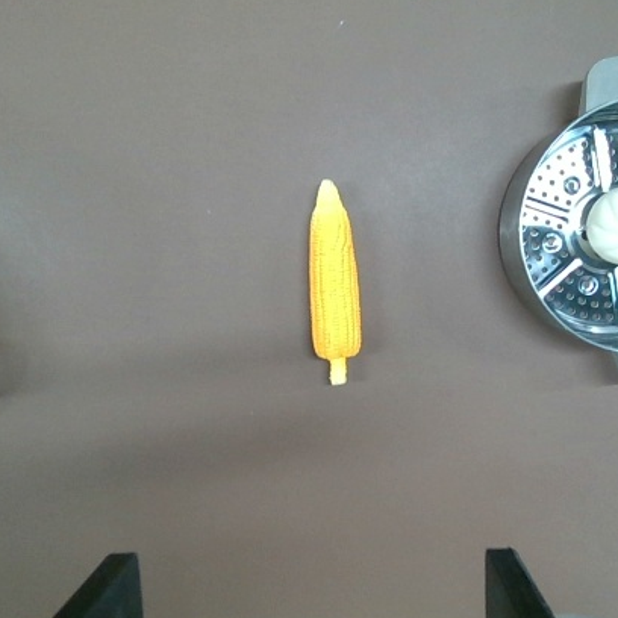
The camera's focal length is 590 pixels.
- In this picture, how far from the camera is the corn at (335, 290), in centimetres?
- around 57.6 centimetres
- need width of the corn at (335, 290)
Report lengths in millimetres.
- around 47 millimetres
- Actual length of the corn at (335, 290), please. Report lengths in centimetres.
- around 20.6 centimetres
